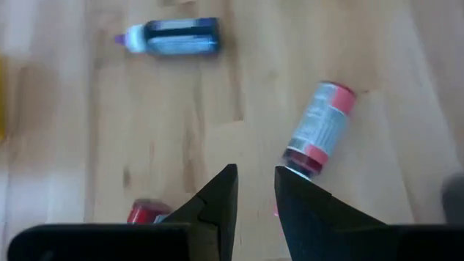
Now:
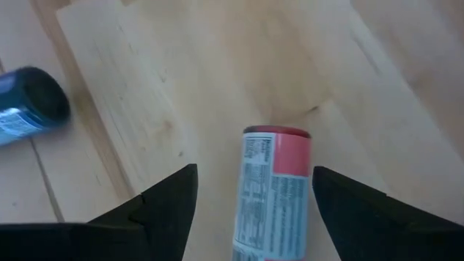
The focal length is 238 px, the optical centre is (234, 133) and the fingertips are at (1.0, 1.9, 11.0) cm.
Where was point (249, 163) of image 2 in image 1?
[316, 97]
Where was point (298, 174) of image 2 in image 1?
[341, 111]
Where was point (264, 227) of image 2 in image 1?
[315, 130]
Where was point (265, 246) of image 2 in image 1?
[313, 139]
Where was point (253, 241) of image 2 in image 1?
[305, 134]
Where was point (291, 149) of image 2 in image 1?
[341, 97]
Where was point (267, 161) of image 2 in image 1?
[327, 98]
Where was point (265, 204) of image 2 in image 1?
[319, 119]
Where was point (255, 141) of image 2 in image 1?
[323, 87]
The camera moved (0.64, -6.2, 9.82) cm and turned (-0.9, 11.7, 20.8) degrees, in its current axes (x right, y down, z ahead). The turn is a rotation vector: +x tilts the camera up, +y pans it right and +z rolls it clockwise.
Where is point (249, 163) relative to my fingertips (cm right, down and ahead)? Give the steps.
Same point in image 1: (316, 97)
Lens distortion: small
With the camera's turn undone = (316, 97) rotated by (0.9, -11.7, -20.8) degrees = (248, 78)
Parallax in y = 78 - 163 = -85 px
Pixels from centre = 78 - 133 = -55 px
Depth = (focal length * move down - pixels from centre * move ahead) / parallax = (238 * (-6.2) - (-55) * 9.82) / (-85) = (-1475.6 - (-540.1)) / (-85) = -935.5 / (-85) = 11.0 cm
Right of the camera = (x - centre x) * depth / focal length = (249 - 234) * 11.0 / 238 = 0.7 cm
Down from the camera = (y - centre y) * depth / focal length = (163 - 133) * 11.0 / 238 = 1.4 cm
From the fingertips = (right, down, depth) - fingertips = (0.7, 1.4, 11.0) - (1.0, 1.9, 11.0) = (-0.3, -0.5, 0.0) cm
Would closing now pinch that exact spot? yes
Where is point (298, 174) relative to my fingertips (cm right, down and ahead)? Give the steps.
Same point in image 1: (341, 111)
Lens distortion: small
With the camera's turn undone = (341, 111) rotated by (0.9, -11.7, -20.8) degrees = (274, 83)
Parallax in y = 83 - 174 = -91 px
Pixels from centre = 83 - 133 = -50 px
Depth = (focal length * move down - pixels from centre * move ahead) / parallax = (238 * (-6.2) - (-50) * 9.82) / (-91) = (-1475.6 - (-491)) / (-91) = -984.6 / (-91) = 10.8 cm
Right of the camera = (x - centre x) * depth / focal length = (298 - 234) * 10.8 / 238 = 2.9 cm
Down from the camera = (y - centre y) * depth / focal length = (174 - 133) * 10.8 / 238 = 1.9 cm
From the fingertips = (right, down, depth) - fingertips = (2.9, 1.9, 10.8) - (1.0, 1.9, 11.0) = (1.9, 0.0, -0.2) cm
Would closing now pinch that exact spot? yes
